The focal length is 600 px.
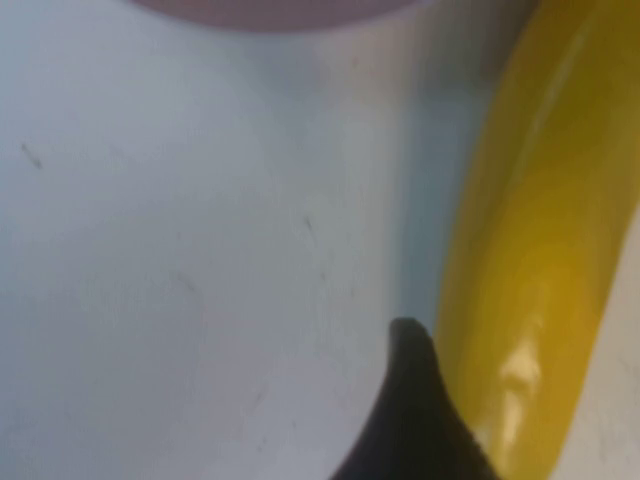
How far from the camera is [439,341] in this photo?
0.496ft

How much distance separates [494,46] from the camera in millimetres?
156

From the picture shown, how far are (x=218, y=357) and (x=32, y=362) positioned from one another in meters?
0.063

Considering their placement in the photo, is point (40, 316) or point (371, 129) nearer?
point (371, 129)

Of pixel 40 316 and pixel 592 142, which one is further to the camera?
pixel 40 316

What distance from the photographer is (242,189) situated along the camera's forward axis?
0.174 meters

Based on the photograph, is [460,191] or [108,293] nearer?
[460,191]

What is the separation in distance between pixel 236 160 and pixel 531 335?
0.091 m

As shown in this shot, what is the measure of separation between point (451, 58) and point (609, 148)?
4.8 cm

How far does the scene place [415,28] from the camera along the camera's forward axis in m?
0.158

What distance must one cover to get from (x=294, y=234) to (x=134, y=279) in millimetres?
52

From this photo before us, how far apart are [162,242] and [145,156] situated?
0.085 feet

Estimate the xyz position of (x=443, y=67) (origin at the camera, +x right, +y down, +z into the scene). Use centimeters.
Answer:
(3.5, -4.7, 15.9)

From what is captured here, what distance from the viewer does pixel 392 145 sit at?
0.540 feet

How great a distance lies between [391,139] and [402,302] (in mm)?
47

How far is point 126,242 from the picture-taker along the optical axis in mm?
183

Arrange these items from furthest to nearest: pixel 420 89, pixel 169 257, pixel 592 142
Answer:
pixel 169 257
pixel 420 89
pixel 592 142

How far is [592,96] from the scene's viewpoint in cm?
12.6

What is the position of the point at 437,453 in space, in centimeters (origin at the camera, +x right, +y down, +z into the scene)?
(1.4, 2.4, 7.0)

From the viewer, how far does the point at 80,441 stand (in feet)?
0.659

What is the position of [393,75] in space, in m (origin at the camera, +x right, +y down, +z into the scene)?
(0.022, -0.046, 0.161)

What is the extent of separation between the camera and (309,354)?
0.182 meters

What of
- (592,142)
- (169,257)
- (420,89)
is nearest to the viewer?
(592,142)
